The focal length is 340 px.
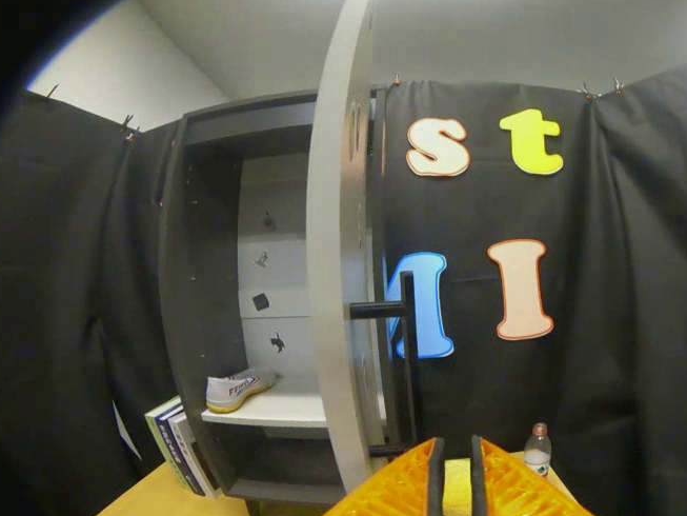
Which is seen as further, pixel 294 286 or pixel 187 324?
pixel 294 286

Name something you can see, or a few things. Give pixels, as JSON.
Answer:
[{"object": "pale wall", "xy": [120, 70]}]

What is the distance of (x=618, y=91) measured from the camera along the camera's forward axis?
0.639 meters

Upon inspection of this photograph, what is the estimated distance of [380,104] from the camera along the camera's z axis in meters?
0.502

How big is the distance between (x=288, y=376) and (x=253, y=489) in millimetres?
327

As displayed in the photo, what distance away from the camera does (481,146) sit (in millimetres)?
788

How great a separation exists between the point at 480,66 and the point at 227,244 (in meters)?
0.895

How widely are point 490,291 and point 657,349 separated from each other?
0.452 meters

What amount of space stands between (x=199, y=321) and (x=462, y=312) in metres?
0.579

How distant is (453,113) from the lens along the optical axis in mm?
809

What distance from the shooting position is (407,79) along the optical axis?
88.6 centimetres

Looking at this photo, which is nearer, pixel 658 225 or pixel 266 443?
pixel 658 225

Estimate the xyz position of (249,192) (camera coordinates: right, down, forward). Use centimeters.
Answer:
(-24.5, -18.9, 84.0)

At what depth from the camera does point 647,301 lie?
0.564 metres

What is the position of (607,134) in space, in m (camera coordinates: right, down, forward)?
(0.676, -0.440, 0.698)

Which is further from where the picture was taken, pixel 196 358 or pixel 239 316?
pixel 239 316

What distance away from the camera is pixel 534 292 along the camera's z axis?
0.733 metres

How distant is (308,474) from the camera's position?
0.585m
